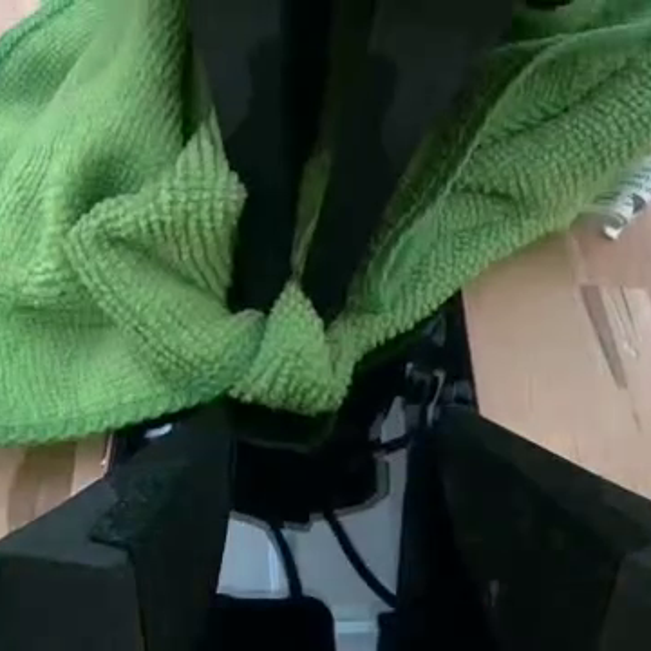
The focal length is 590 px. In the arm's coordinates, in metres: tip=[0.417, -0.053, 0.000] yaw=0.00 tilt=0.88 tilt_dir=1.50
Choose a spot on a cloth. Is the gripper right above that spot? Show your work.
Cloth: at (281, 353)
Where the gripper would land: (332, 448)
Error right in the picture ≈ -0.011 m
Error up in the picture ≈ 0.013 m
Picture right, in the arm's axes = (cos(yaw), sin(yaw)) = (cos(0.00), sin(0.00)) = (1.000, 0.000)
Picture up, in the arm's axes = (-sin(yaw), cos(yaw)) = (0.000, 1.000)
Move = error right · picture right + error up · picture up = -0.011 · (1.000, 0.000) + 0.013 · (0.000, 1.000) = (-0.011, 0.013) m
New position = tip + move = (0.417, -0.053) + (-0.011, 0.013) = (0.406, -0.040) m
Distance to move = √((-0.011)² + 0.013²) = 0.017 m
Lined up (within 0.02 m)? 0.017 < 0.02, so yes
